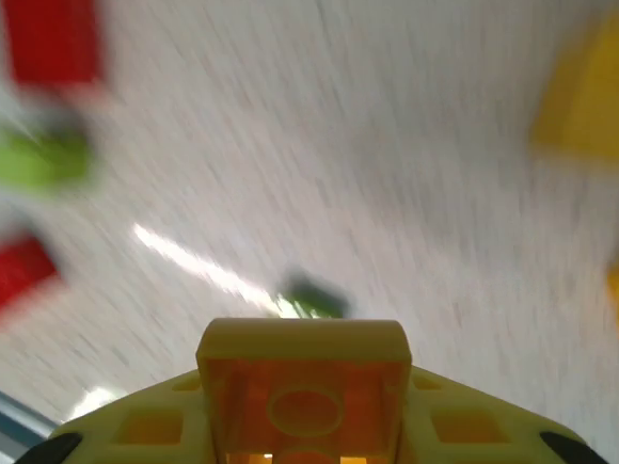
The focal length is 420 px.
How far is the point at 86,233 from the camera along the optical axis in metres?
0.200

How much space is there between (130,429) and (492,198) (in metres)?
0.148

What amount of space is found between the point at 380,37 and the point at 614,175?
101 millimetres

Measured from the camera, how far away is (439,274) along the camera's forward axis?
6.90 inches

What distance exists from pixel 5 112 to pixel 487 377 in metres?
0.251

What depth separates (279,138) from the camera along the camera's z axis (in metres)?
0.173

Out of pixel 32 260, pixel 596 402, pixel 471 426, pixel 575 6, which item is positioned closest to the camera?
pixel 471 426

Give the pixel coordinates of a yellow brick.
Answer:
(302, 394)

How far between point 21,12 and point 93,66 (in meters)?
0.029

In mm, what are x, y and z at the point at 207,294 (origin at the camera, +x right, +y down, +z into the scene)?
(-48, 30, 196)

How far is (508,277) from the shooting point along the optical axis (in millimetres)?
171

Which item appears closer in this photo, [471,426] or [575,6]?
[471,426]

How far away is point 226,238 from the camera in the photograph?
7.40 inches

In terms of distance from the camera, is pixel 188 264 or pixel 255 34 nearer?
pixel 255 34

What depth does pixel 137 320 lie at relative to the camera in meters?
0.207

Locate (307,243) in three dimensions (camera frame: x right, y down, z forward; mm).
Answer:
(-1, 5, 182)

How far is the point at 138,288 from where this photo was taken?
20.2 cm

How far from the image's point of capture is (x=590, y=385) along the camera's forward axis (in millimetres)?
175

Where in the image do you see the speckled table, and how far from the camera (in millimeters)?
(384, 131), 166 millimeters
